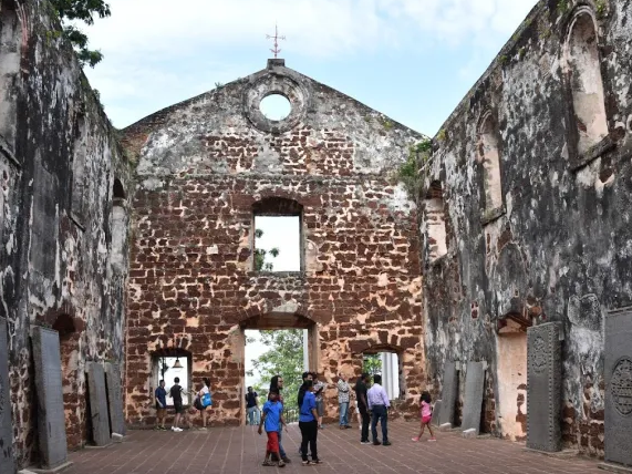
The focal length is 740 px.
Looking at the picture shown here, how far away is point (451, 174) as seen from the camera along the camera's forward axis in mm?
14945

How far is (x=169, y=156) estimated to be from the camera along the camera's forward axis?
1724 cm

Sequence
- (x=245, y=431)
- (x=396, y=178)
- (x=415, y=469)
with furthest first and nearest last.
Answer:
(x=396, y=178) → (x=245, y=431) → (x=415, y=469)

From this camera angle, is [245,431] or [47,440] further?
[245,431]

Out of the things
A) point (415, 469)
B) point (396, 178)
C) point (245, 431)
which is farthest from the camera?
point (396, 178)

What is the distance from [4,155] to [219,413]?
30.6 ft

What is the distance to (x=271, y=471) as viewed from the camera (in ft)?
28.3

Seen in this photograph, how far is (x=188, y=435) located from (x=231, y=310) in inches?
130

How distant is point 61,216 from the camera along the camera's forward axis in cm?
1063

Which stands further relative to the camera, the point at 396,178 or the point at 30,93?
the point at 396,178

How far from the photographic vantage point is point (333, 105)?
1797 centimetres

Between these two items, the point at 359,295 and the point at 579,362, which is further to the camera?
the point at 359,295

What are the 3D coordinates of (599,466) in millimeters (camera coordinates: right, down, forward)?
(3103, 2516, 8191)

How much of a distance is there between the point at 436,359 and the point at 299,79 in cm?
738

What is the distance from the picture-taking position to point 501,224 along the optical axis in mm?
12108

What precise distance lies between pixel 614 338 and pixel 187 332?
33.2 ft

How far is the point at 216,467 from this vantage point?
8.98m

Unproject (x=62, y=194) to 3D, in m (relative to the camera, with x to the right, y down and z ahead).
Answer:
(-3.65, -0.61, 10.62)

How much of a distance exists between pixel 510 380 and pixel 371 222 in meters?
6.09

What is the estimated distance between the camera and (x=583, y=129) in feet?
31.4

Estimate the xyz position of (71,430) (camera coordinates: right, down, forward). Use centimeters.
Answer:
(-373, 294, 1125)

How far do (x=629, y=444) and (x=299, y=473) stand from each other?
3528 mm

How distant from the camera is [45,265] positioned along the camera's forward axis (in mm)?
9854
